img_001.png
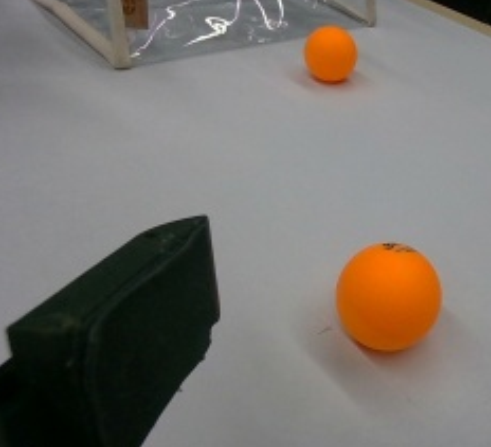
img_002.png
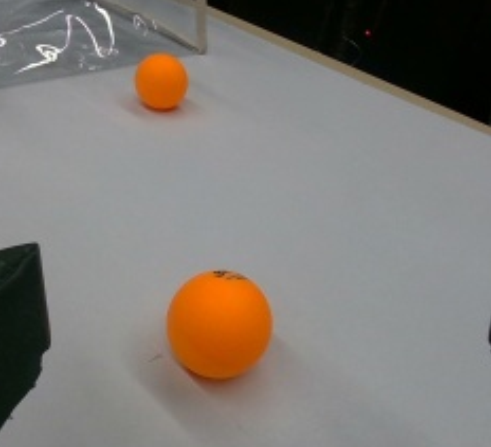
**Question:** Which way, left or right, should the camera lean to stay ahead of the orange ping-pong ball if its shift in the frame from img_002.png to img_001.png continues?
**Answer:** right

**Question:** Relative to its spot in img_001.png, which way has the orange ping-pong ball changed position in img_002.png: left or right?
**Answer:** left

